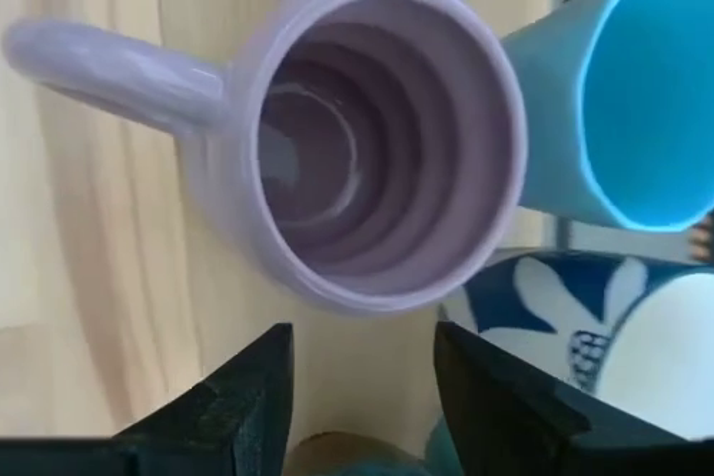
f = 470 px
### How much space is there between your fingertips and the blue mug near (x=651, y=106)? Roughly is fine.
Approx. 7 inches

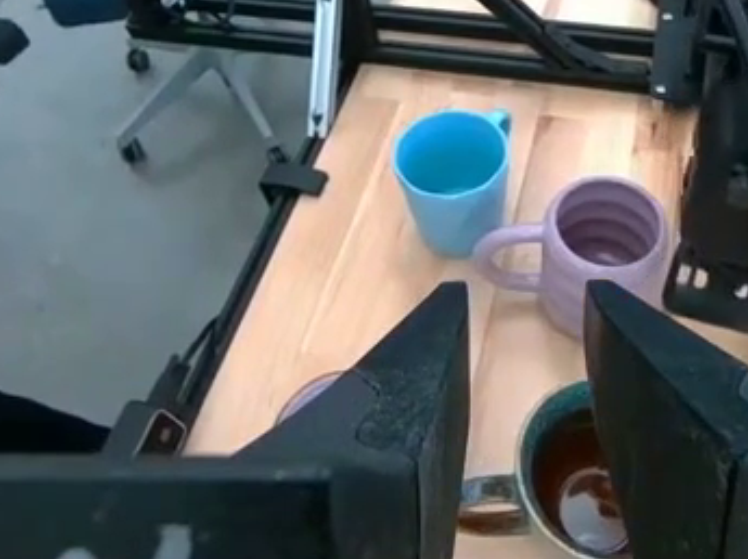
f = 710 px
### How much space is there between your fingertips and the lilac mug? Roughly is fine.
Approx. 16 inches

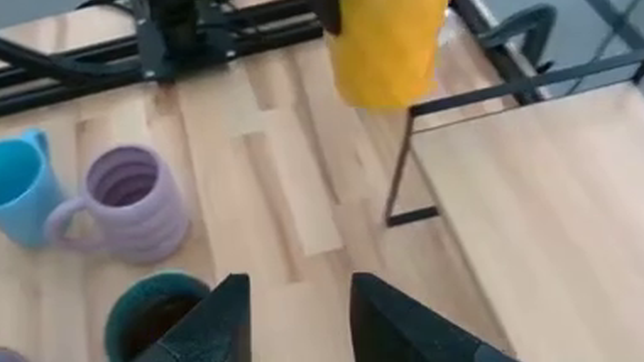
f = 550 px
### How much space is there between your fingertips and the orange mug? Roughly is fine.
Approx. 11 inches

